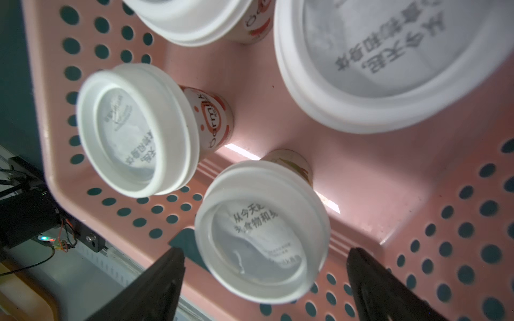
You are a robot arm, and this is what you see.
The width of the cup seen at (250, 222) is 7.1 cm.
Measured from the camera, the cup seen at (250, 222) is 8.6 cm away.
